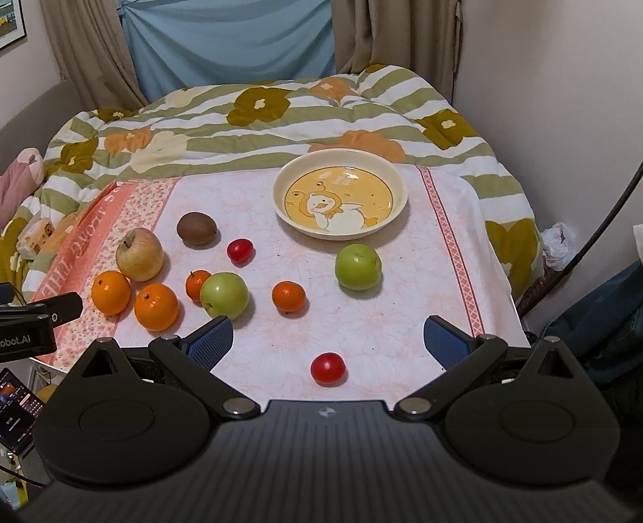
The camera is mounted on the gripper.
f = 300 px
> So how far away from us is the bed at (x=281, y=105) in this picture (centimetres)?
97.4cm.
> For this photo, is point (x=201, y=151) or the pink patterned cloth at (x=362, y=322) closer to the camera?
The pink patterned cloth at (x=362, y=322).
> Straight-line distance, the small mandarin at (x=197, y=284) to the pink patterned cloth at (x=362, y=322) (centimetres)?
19.7cm.
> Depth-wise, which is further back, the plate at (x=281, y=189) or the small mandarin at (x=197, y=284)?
The plate.
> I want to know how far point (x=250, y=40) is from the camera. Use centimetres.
126.5cm.
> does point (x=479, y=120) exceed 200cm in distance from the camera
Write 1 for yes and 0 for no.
0
